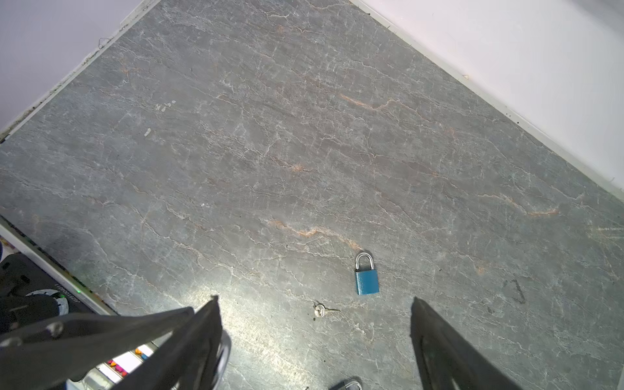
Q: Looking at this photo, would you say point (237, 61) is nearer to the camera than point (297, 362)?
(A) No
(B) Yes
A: A
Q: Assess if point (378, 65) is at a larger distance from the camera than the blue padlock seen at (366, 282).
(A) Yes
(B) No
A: A
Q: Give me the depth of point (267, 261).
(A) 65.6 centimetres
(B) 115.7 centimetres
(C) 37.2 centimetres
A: C
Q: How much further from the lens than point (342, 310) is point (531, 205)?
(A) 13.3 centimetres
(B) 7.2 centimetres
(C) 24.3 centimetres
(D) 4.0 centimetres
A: B
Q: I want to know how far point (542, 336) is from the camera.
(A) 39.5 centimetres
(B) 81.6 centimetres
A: A
